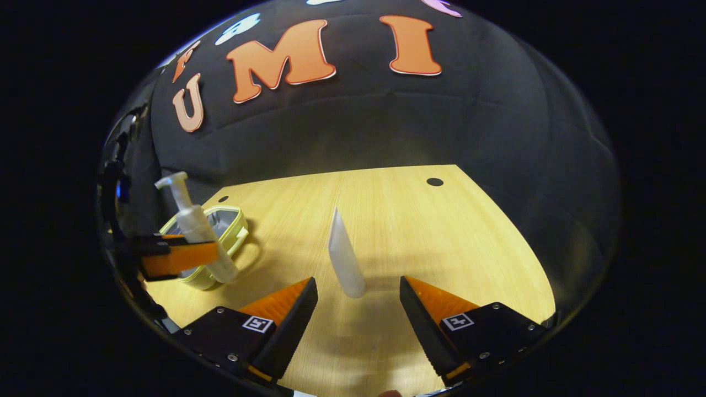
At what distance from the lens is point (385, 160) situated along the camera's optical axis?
25.60 inches

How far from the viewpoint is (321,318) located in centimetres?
21.7

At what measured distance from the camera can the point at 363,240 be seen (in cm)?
36.4

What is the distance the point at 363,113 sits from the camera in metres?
0.508

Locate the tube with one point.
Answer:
[345,262]

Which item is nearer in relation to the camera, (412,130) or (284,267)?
(284,267)

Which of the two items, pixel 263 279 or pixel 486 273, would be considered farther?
pixel 263 279

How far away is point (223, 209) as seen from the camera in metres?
0.450

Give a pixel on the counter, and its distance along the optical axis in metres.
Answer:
(441, 242), 0.317 metres

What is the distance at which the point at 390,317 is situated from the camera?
206mm

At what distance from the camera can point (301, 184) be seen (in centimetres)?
65.1

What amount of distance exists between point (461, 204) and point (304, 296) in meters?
0.446

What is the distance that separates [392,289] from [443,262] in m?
0.109

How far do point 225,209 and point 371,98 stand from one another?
598mm

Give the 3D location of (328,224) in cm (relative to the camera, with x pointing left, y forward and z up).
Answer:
(6.3, 43.2, -5.8)

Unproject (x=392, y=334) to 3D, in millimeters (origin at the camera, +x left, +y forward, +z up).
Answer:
(-54, 178, -207)

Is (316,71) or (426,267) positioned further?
(316,71)

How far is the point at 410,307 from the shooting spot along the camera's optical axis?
107mm

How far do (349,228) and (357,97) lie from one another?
17.57 inches
